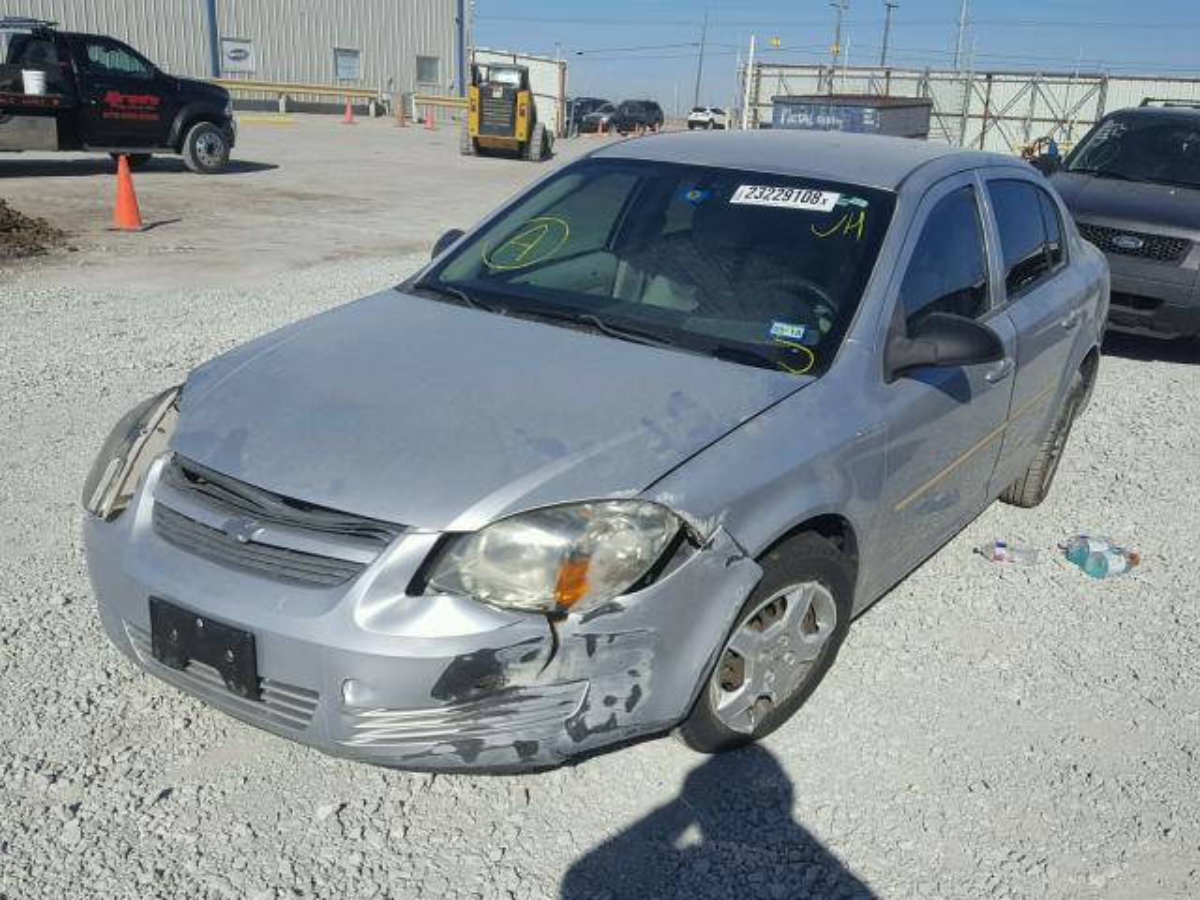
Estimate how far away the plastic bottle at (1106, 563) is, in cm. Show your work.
Endpoints: (1080, 567), (1140, 557)
Real size ≈ 25.0 cm
Size in the image = sqrt((1140 - 1080)^2 + (567 - 557)^2) = 61 px
Focal length ≈ 1090 px
Distance = focal length * real size / size in the image = 1090 * 25.0 / 61 = 446.7 cm
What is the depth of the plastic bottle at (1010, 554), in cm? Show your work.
Endpoints: (974, 549), (1039, 555)
Real size ≈ 27.5 cm
Size in the image = sqrt((1039 - 974)^2 + (555 - 549)^2) = 65 px
Distance = focal length * real size / size in the image = 1090 * 27.5 / 65 = 461.2 cm
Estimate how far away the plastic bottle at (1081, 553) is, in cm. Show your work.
Endpoints: (1059, 546), (1109, 546)
Real size ≈ 21.2 cm
Size in the image = 1109 - 1059 = 50 px
Distance = focal length * real size / size in the image = 1090 * 21.2 / 50 = 462.2 cm
